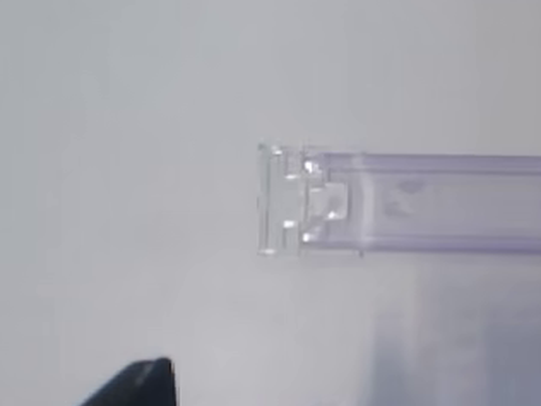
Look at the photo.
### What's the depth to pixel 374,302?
around 28.4 cm

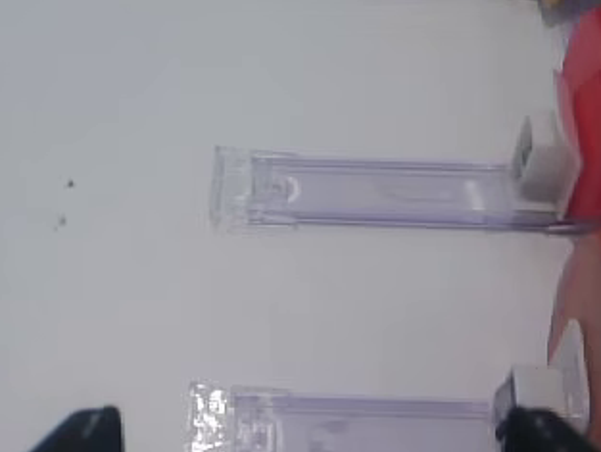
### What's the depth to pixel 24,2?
around 47.4 cm

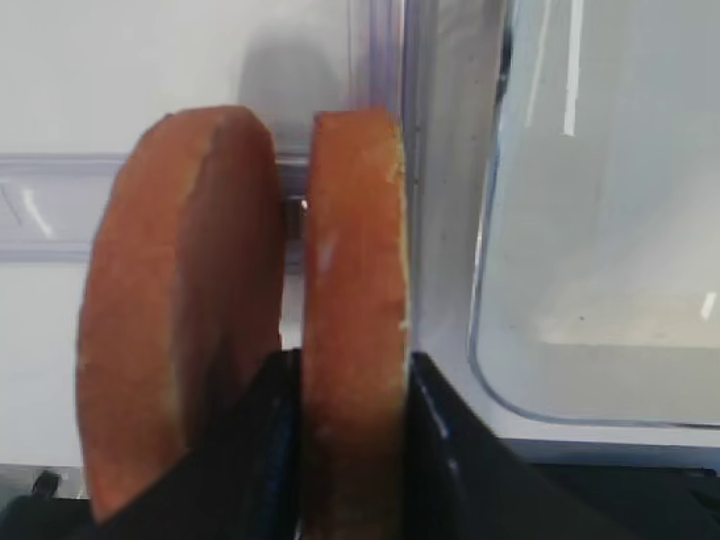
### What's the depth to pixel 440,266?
around 19.6 cm

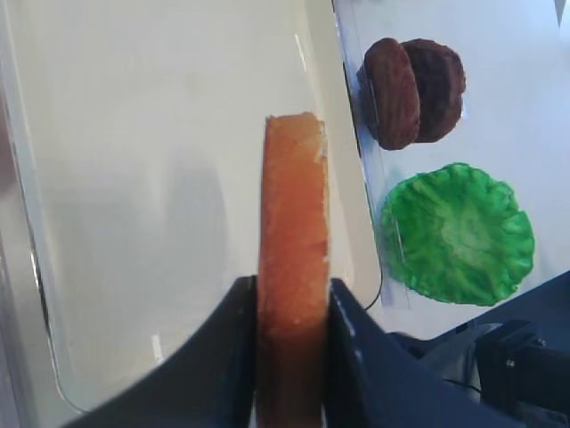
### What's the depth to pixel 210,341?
around 8.3 cm

